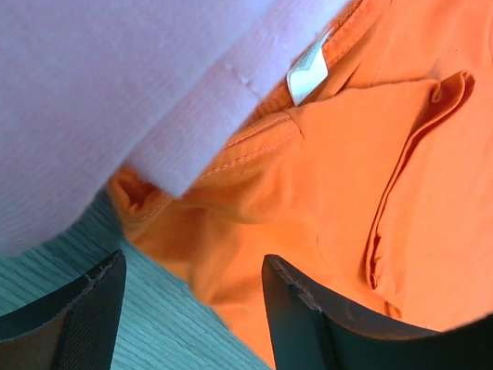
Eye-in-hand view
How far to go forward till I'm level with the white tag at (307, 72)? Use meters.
0.076

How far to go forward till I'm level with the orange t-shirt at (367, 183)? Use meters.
0.083

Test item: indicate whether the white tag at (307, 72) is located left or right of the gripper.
right

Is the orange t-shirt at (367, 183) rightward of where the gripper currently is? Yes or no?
yes

